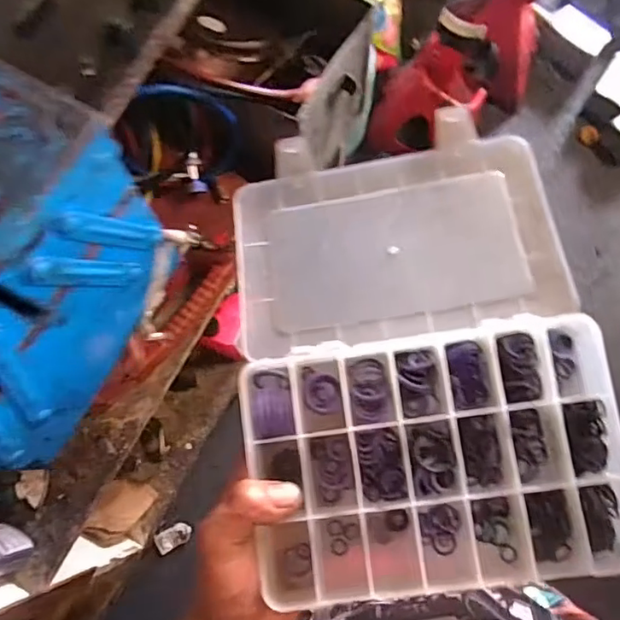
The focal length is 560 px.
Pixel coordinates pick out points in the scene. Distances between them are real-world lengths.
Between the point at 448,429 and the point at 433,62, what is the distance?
107.1 cm

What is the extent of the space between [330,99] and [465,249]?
464 millimetres

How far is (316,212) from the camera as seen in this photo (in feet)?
1.269

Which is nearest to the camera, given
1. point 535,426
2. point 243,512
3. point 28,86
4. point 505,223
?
point 28,86

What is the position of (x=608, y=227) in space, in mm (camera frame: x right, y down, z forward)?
(736, -202, 1379)

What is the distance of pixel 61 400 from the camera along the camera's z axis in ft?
1.041

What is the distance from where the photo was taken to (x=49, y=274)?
9.93 inches

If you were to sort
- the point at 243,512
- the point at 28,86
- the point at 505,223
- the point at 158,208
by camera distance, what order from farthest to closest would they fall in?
the point at 158,208
the point at 505,223
the point at 243,512
the point at 28,86

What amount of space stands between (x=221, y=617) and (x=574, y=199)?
55.36 inches

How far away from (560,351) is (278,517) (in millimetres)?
186

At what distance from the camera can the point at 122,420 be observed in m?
0.818

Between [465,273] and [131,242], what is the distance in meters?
0.198

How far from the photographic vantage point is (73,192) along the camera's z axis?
0.244 metres

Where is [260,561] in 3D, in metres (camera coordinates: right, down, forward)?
(-0.026, 0.135, 0.295)

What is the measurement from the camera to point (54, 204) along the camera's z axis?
0.237 meters

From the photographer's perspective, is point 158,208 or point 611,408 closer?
point 611,408

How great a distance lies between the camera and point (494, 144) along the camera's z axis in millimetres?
375

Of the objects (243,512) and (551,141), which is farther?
(551,141)

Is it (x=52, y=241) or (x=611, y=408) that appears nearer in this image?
(x=52, y=241)

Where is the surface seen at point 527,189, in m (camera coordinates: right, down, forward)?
(0.140, -0.077, 0.362)

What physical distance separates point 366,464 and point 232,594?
99 mm

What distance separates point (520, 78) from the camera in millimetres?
1389

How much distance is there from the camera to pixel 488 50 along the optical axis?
137.4 centimetres
